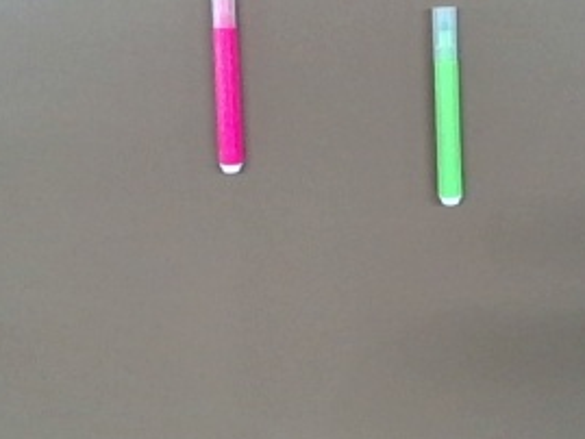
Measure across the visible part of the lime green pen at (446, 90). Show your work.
Actual size ≈ 13.3 cm
Edge pixels: (444, 7), (450, 205)
Apparent size = √((450 − 444)² + (205 − 7)²) = 198 px
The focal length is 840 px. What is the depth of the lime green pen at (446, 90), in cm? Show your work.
Depth = focal length × actual size / apparent size = 840 × 13.3 / 198 = 56.4 cm
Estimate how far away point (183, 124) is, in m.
0.582
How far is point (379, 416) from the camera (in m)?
0.613
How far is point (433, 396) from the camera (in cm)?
60.8
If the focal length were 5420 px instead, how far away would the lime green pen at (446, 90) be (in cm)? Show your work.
Depth = focal length × actual size / apparent size = 5420 × 13.3 / 198 = 364.1 cm
